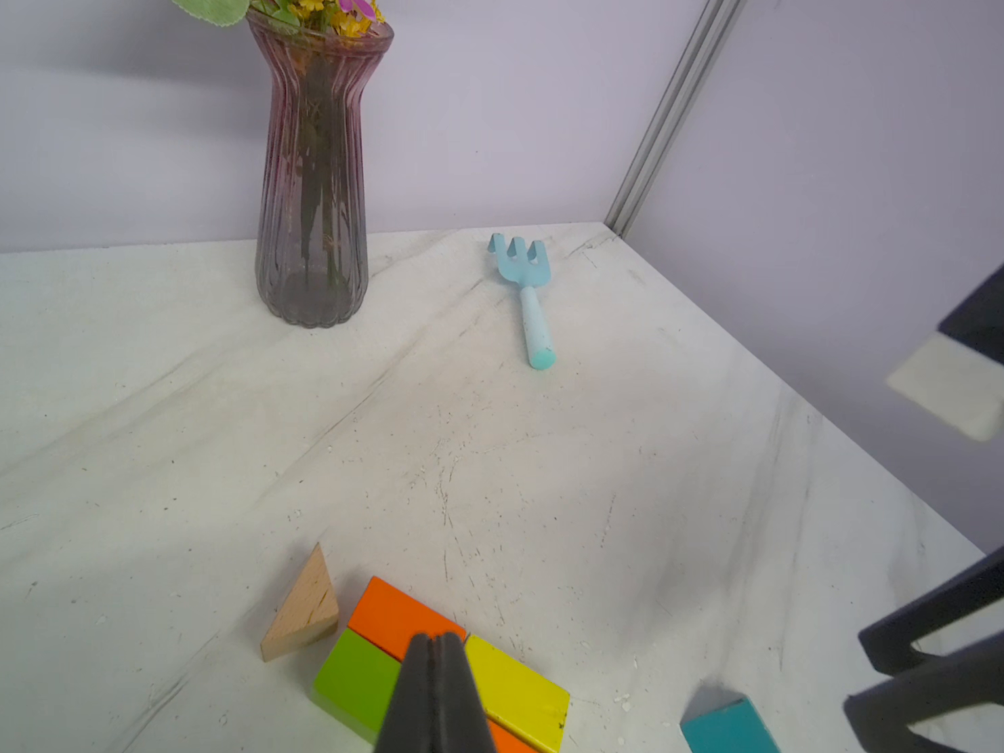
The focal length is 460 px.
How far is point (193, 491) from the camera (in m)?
0.30
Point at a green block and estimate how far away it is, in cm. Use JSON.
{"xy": [356, 679], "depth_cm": 22.5}
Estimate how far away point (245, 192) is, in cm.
48.4
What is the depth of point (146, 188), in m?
0.44
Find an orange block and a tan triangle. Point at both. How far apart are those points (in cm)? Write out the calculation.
Orange block: at (392, 617), depth ≈ 24.7 cm
Tan triangle: at (307, 619), depth ≈ 23.8 cm
Offset in the image plane ≈ 4.4 cm
Depth offset = 24.7 - 23.8 = 0.9 cm
Straight-line distance = √(offset in the image plane² + depth offset²) = √(4.4² + 0.9²) = 4.5 cm
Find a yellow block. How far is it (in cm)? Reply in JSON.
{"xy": [524, 701], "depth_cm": 23.5}
